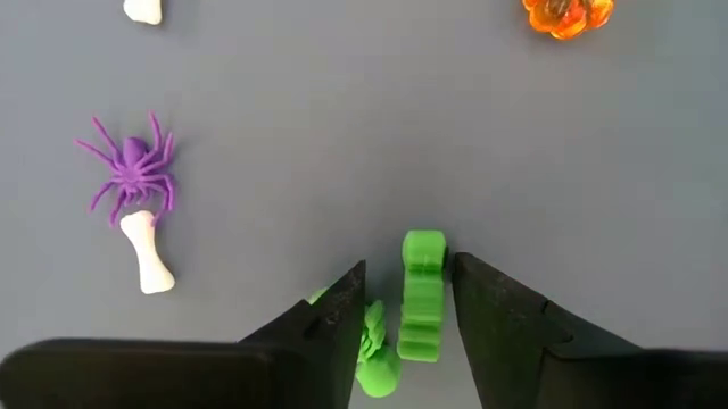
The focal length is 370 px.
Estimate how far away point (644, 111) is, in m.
0.10
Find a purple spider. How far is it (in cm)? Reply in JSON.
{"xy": [131, 170], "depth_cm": 10.7}
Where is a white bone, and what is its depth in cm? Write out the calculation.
Position in the image: (146, 252)
Edge pixels: (134, 213), (160, 291)
Apparent size = sqrt((160 - 134)^2 + (291 - 213)^2) = 82 px
Real size: about 2.4 cm
Distance from the camera = focal length * real size / apparent size = 370 * 2.4 / 82 = 10.8 cm
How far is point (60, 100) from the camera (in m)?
0.11
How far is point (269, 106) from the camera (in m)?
0.11
